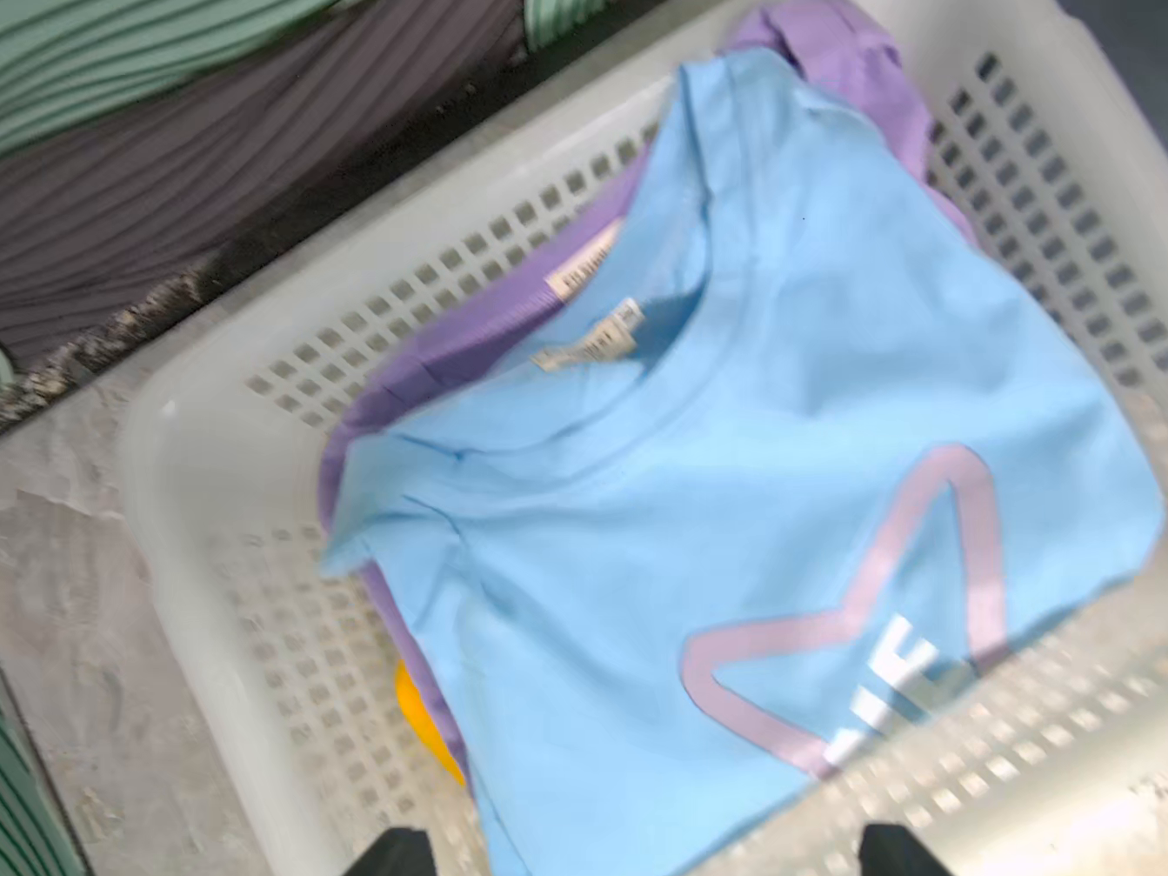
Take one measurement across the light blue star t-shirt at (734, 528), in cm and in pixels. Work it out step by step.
Physical span: about 21.0 cm
Edges: (548, 245), (872, 738)
Span in the image = sqrt((872 - 548)^2 + (738 - 245)^2) = 590 px
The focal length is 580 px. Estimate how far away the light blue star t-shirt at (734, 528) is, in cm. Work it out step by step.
Distance from the camera = focal length * physical span / span in the image = 580 * 21.0 / 590 = 20.6 cm
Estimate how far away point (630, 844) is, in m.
0.20
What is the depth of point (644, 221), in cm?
21.6
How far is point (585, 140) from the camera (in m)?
0.20
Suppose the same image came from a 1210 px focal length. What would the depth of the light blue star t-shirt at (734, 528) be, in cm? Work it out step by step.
Distance from the camera = focal length * physical span / span in the image = 1210 * 21.0 / 590 = 43.1 cm
